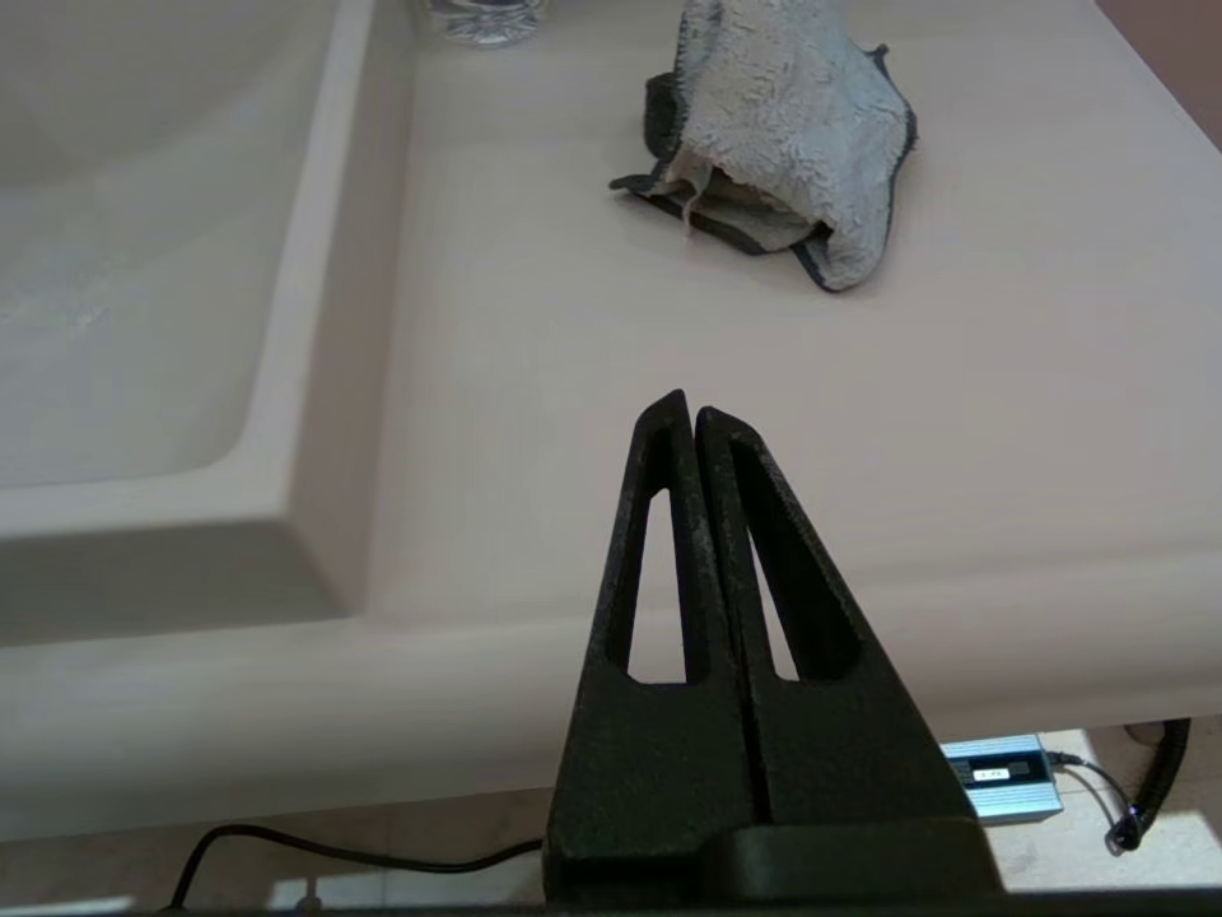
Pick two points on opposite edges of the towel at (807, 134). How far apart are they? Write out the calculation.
Real size ≈ 9.5 cm
Edges: (670, 72), (897, 176)
Size in pixels = √((897 - 670)² + (176 - 72)²) = 250 px
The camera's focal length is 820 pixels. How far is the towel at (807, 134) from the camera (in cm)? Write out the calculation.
Depth = focal length · real size / size in pixels = 820 · 9.5 / 250 = 31.2 cm
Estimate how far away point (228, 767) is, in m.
0.228
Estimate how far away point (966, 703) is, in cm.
25.0
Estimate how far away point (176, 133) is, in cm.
40.5
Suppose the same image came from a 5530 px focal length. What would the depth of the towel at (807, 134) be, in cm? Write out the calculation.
Depth = focal length · real size / size in pixels = 5530 · 9.5 / 250 = 210.1 cm
